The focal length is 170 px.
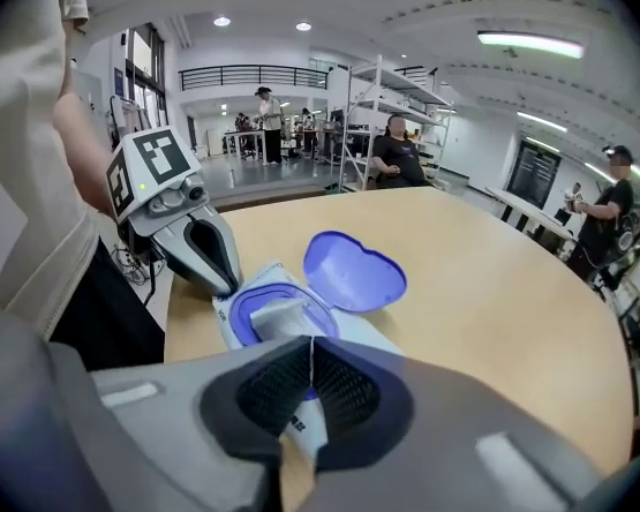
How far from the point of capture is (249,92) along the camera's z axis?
4.507 metres

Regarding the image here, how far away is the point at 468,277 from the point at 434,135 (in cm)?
373.8

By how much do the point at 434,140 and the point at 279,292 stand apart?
3.871 meters

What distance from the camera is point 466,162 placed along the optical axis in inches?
181.64

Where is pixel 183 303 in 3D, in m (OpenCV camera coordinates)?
(-0.186, 0.068, 0.196)

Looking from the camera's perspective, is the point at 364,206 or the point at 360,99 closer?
the point at 364,206

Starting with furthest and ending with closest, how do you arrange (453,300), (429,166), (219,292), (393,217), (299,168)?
(299,168) > (429,166) > (393,217) > (453,300) > (219,292)

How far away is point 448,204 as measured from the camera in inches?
22.17

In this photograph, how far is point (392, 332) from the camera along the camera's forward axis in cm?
18.6

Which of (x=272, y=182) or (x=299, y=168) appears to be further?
(x=299, y=168)

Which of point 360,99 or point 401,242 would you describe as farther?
point 360,99

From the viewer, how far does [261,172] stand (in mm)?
3075

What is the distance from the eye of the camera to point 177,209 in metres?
0.155

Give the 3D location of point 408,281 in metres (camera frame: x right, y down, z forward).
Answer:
(0.138, 0.041, 0.254)

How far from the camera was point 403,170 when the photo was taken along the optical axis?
67.54 inches

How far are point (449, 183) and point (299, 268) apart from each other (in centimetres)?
386.9

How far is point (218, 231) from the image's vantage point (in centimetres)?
20.0

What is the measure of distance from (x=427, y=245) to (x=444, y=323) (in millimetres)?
192

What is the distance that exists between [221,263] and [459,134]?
789.5 centimetres

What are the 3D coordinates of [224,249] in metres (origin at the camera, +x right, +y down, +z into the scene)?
(-0.120, -0.007, 0.200)

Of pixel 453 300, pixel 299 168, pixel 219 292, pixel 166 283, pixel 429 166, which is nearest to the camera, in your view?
pixel 219 292

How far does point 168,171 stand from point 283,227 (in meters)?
0.244

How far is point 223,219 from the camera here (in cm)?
21.6
